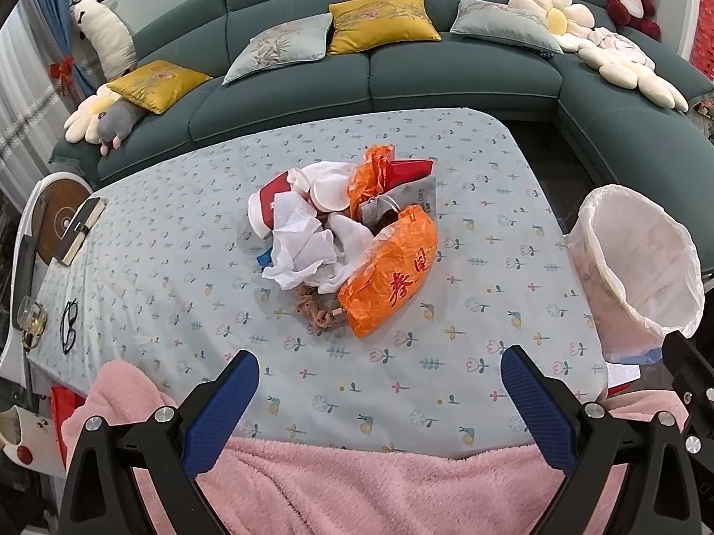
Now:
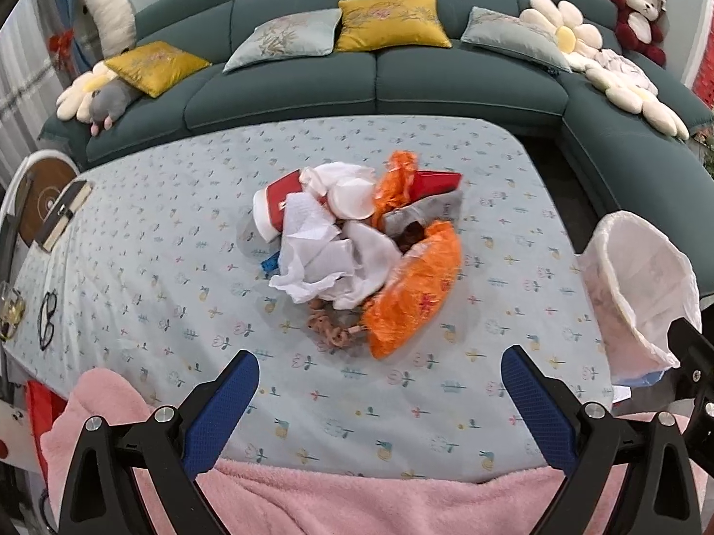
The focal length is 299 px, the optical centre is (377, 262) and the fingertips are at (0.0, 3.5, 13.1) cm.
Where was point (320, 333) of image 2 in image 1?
[307, 316]
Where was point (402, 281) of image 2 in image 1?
[371, 262]
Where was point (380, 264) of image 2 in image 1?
[358, 250]
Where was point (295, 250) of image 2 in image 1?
[281, 243]
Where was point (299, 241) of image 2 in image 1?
[285, 234]
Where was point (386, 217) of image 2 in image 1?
[362, 206]
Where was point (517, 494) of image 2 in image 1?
[498, 472]
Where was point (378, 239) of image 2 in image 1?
[355, 227]
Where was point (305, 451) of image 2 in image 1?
[294, 425]
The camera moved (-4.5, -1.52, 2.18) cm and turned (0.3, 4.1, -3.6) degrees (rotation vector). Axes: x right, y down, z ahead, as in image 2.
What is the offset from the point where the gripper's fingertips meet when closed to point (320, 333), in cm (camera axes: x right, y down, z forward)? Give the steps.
In image 1: (307, 316)
Lens distortion: small
Without the rotation = (307, 316) rotated by (-0.3, -4.1, 3.6) degrees = (281, 313)
Disparity in x = 281 − 320 = -39 px
Pixels from centre = 281 − 377 = -96 px
Depth = (focal length × move right − pixels from centre × move ahead) ÷ disparity = (299 × (-4.5) − (-96) × 2.18) ÷ (-39) = (-1345.5 − (-209.28)) ÷ (-39) = -1136.22 ÷ (-39) = 29.1 cm
Right of the camera ≈ -5.8 cm
Down from the camera ≈ 7.1 cm
From the fingertips = (right, down, depth) − fingertips = (-5.8, 7.1, 29.1) − (0.0, 3.5, 13.1) = (-5.8, 3.6, 16.0) cm
Would closing now pinch that exact spot? no
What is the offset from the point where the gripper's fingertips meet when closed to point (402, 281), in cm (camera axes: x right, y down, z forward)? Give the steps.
In image 1: (371, 262)
Lens distortion: small
Without the rotation = (371, 262) rotated by (-0.3, -4.1, 3.6) degrees = (350, 263)
Disparity in x = 350 − 402 = -52 px
Pixels from centre = 350 − 377 = -27 px
Depth = (focal length × move right − pixels from centre × move ahead) ÷ disparity = (299 × (-4.5) − (-27) × 2.18) ÷ (-52) = (-1345.5 − (-58.86)) ÷ (-52) = -1286.64 ÷ (-52) = 24.7 cm
Right of the camera = (x − centre x) × depth ÷ focal length = (402 − 377) × 24.7 ÷ 299 = 2.1 cm
Down from the camera = (y − centre y) × depth ÷ focal length = (281 − 262) × 24.7 ÷ 299 = 1.6 cm
From the fingertips = (right, down, depth) − fingertips = (2.1, 1.6, 24.7) − (0.0, 3.5, 13.1) = (2.1, -1.9, 11.6) cm
Would closing now pinch that exact spot? no
